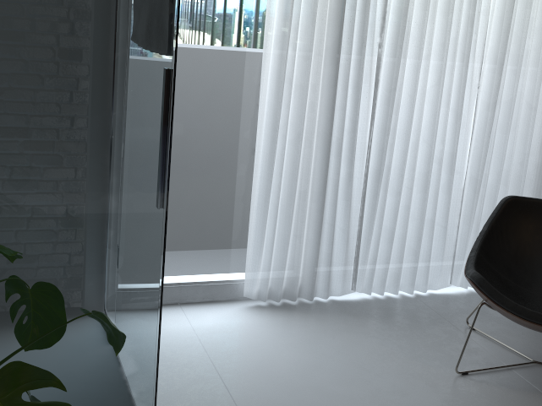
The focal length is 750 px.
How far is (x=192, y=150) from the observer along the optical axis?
3614 mm

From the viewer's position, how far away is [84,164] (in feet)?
7.23

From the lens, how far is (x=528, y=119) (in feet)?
13.3

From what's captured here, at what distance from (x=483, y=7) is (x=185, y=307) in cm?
216

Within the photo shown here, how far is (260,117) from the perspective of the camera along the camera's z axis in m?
3.54

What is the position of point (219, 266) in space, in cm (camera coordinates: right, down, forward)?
(-26, 32, 383)

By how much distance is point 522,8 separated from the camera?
3.87m

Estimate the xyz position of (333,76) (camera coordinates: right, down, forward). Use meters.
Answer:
(0.30, -0.61, 3.59)

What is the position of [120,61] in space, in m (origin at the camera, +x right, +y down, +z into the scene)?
(-0.43, -0.41, 2.16)

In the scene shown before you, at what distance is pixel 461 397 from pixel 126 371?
1.41 meters

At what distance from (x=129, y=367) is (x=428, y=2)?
7.53 ft

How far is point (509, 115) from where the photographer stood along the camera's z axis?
4.00 m

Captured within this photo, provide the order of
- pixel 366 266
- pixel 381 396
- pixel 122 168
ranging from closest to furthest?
1. pixel 122 168
2. pixel 381 396
3. pixel 366 266

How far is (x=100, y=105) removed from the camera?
85.5 inches

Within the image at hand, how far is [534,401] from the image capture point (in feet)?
10.1

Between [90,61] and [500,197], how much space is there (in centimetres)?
275

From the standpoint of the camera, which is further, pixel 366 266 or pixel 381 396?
pixel 366 266

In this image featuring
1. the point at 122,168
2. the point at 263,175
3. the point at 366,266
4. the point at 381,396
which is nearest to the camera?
the point at 122,168

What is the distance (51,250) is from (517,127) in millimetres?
2757

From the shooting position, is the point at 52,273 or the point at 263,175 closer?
the point at 52,273

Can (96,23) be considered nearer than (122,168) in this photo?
Yes

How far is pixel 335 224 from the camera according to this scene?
3.87 meters

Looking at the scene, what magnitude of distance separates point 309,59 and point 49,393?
192 cm
